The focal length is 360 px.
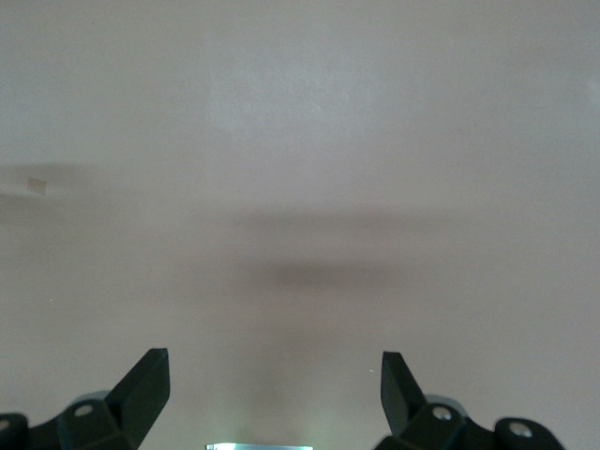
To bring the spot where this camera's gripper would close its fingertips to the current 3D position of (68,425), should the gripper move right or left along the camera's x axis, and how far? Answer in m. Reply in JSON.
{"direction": "left", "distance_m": 0.055}

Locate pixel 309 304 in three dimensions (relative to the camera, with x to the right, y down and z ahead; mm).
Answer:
(12, 128, 596)

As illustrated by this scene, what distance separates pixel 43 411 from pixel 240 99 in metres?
0.655

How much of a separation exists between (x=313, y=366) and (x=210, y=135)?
0.414 m

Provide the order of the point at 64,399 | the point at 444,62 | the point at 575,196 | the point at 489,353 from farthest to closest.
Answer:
the point at 64,399 > the point at 489,353 > the point at 575,196 > the point at 444,62

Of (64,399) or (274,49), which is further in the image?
(64,399)

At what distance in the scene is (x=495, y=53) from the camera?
1.682 feet

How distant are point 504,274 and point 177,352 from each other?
557 mm

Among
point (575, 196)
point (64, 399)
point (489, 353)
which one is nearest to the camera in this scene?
point (575, 196)

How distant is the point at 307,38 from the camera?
0.516m

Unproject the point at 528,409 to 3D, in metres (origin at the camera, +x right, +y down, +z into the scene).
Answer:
(0.392, 0.318, 0.624)

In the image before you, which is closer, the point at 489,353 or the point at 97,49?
the point at 97,49

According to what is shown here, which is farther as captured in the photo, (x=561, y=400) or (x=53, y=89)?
(x=561, y=400)

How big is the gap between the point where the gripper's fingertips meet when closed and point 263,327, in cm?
45.9

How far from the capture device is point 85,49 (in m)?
0.527

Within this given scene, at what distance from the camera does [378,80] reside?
525 mm

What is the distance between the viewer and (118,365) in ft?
2.062

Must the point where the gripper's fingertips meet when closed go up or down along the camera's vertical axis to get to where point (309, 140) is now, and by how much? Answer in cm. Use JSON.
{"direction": "up", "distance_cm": 18.9}

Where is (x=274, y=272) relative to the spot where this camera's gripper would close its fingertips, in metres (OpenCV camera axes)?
(-0.035, 0.014, 0.423)

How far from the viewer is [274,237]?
1.887ft

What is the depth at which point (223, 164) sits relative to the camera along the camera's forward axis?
555 mm

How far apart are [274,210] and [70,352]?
0.439 meters

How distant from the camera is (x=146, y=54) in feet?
1.726

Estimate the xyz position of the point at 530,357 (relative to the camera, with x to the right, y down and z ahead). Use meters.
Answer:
(0.383, 0.221, 0.604)

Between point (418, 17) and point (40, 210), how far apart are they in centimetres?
64.7

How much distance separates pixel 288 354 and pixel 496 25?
1.943 feet

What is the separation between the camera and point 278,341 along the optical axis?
610 millimetres
